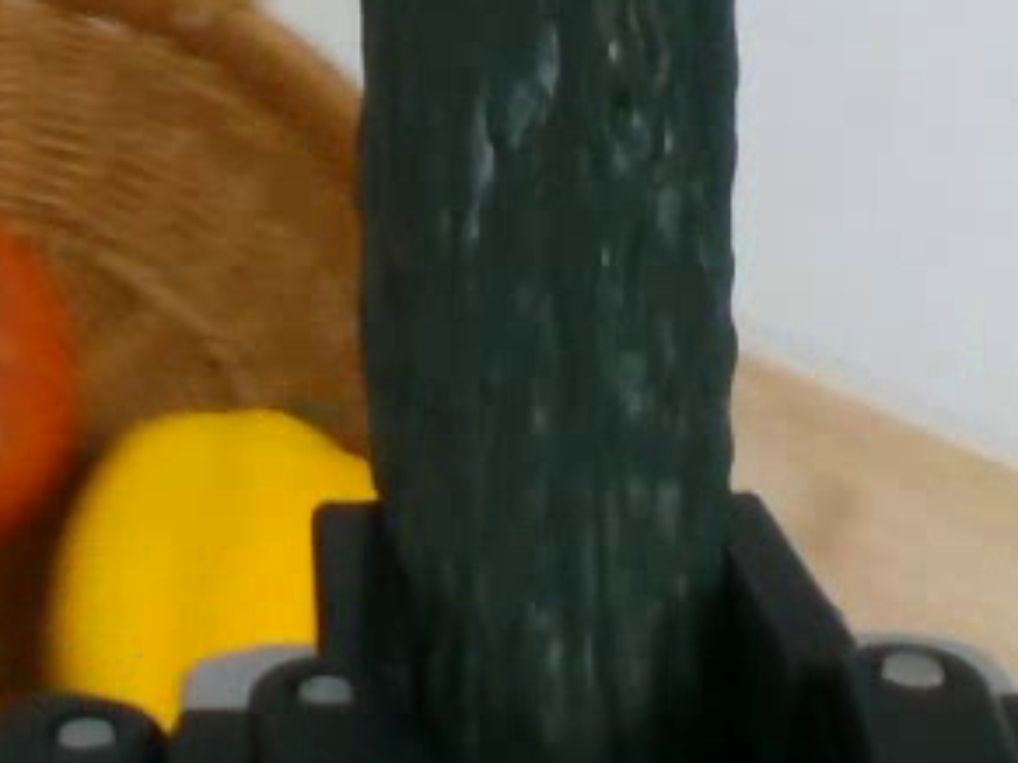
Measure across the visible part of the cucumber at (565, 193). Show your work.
Actual size ≈ 3.0 cm
Endpoints: (361, 189), (728, 197)
Size in the image = √((728 - 361)² + (197 - 189)²) = 367 px
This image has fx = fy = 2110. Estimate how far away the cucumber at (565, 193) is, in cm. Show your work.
Distance = focal length · actual size / size in the image = 2110 · 3.0 / 367 = 17.2 cm
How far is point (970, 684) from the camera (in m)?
0.146
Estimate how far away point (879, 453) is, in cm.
54.4
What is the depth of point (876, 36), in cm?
61.8
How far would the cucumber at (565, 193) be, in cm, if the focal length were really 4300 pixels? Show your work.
Distance = focal length · actual size / size in the image = 4300 · 3.0 / 367 = 35.1 cm
